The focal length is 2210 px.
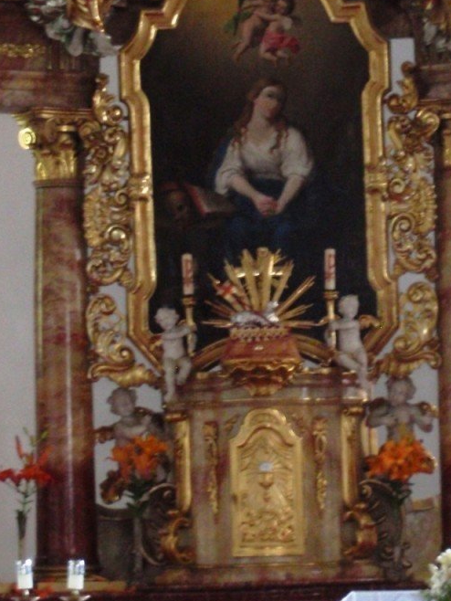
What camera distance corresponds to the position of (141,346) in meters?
13.5

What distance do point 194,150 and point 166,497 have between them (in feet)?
7.16

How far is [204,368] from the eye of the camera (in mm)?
13379

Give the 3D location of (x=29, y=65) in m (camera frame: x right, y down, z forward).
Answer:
(-1.21, -1.45, 13.65)

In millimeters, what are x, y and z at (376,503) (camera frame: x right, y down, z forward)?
(903, 1214, 13174)

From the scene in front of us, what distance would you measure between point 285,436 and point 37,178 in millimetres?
2281

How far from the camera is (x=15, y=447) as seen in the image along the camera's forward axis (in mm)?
14267

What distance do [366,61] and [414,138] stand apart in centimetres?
58

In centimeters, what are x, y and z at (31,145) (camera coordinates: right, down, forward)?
(-121, -96, 1375)

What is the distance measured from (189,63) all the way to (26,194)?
1.62 meters

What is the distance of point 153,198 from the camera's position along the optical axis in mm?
13752

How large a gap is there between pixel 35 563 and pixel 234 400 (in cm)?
160

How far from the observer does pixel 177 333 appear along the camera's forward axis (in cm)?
1340

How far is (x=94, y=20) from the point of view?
525 inches

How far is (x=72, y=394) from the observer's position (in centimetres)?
1351

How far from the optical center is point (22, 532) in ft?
42.6

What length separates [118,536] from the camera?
13505mm

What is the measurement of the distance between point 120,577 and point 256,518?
979 mm
